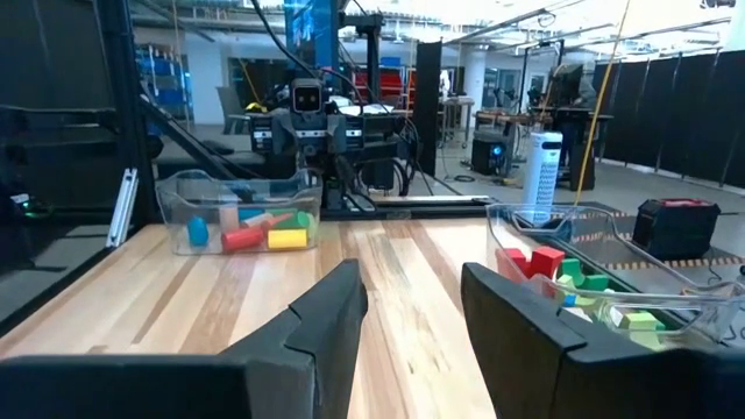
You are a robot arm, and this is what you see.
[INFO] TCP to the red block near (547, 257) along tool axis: 33.4 cm
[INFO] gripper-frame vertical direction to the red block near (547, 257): Down
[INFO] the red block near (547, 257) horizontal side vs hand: Right
